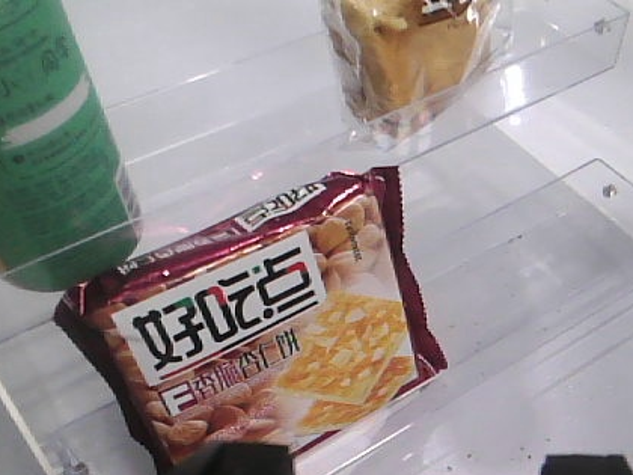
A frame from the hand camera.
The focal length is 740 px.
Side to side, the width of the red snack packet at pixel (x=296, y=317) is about fourteen centimetres.
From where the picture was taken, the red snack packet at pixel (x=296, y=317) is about thirty-one centimetres away.
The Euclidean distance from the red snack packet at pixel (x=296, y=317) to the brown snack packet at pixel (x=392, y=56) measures twelve centimetres.
